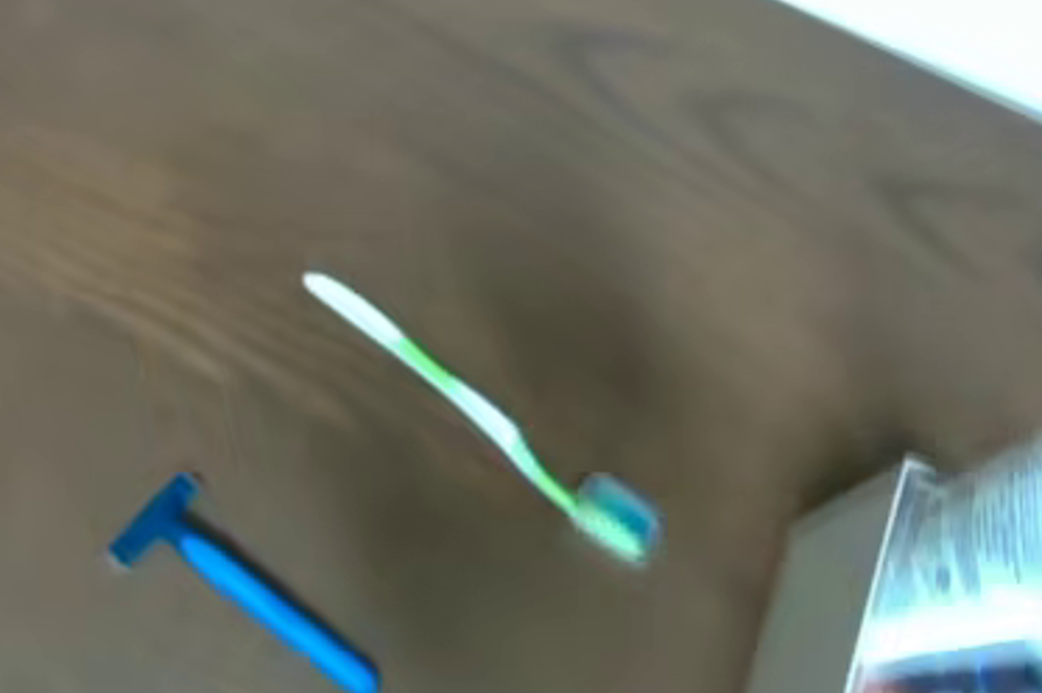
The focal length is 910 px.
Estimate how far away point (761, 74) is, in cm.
50.5
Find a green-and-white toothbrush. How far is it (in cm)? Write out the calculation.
Location: (604, 507)
Edge pixels: (304, 275), (653, 546)
Apparent size = sqrt((653 - 304)**2 + (546 - 275)**2) = 442 px
Real size ~ 19.4 cm
Distance = focal length * real size / apparent size = 910 * 19.4 / 442 = 39.9 cm
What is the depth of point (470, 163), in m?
0.450
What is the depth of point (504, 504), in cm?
39.0
